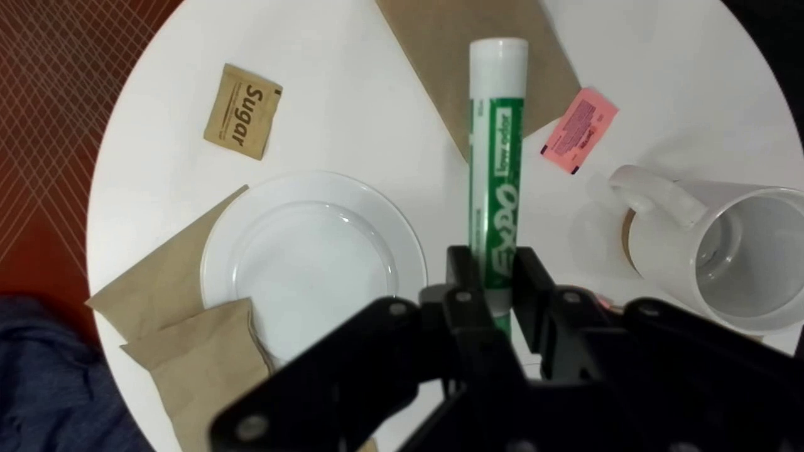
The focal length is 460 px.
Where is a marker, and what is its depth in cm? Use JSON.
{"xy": [496, 157], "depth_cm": 15.1}
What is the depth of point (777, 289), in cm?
30.5
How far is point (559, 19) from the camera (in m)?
0.356
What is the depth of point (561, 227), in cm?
37.9
